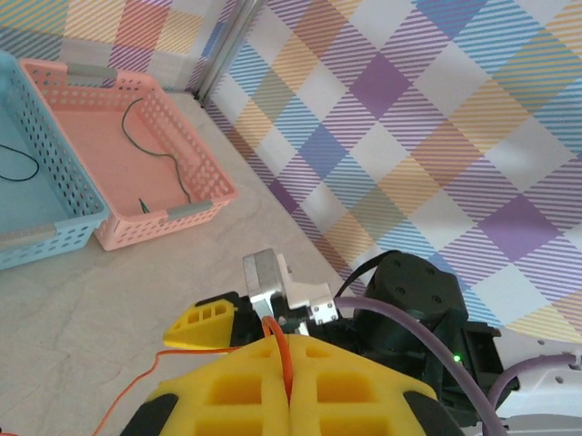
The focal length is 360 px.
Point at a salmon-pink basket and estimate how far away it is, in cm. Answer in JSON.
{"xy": [138, 183], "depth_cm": 57.0}
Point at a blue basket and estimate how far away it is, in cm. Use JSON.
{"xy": [51, 213], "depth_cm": 45.8}
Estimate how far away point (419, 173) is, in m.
0.67
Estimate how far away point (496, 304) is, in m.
0.65
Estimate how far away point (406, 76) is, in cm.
63.6
